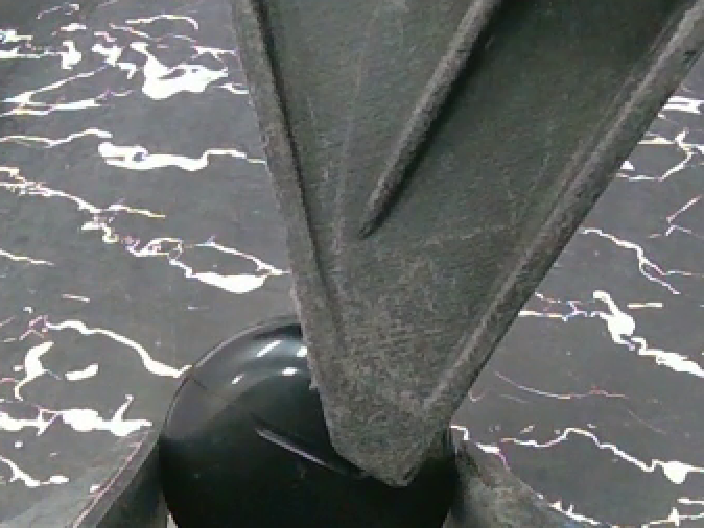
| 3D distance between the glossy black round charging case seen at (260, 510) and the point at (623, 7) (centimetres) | 8.5 |
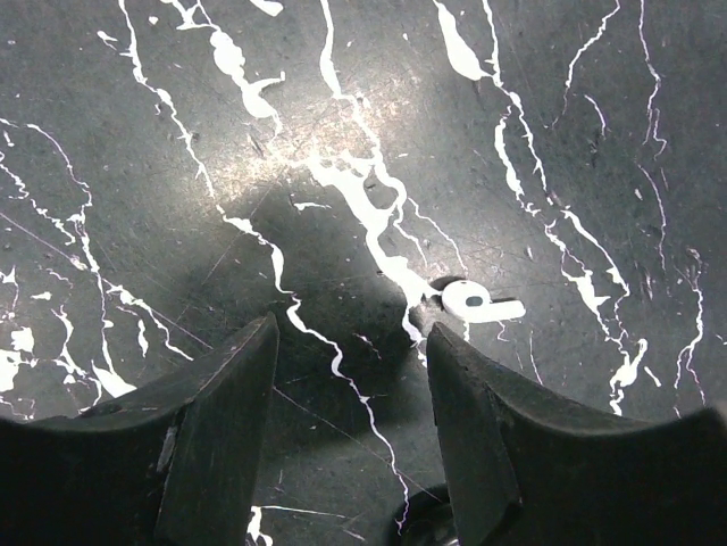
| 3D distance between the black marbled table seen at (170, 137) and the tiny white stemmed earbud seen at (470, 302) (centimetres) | 11.4 |
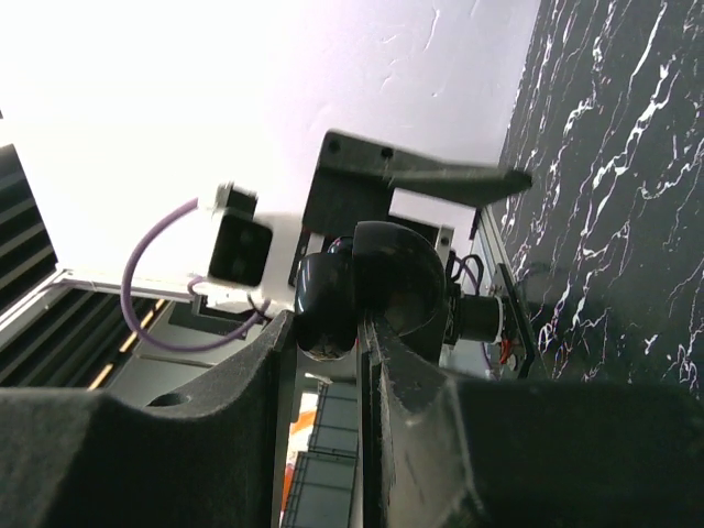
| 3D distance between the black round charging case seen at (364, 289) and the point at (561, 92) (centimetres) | 46.5 |
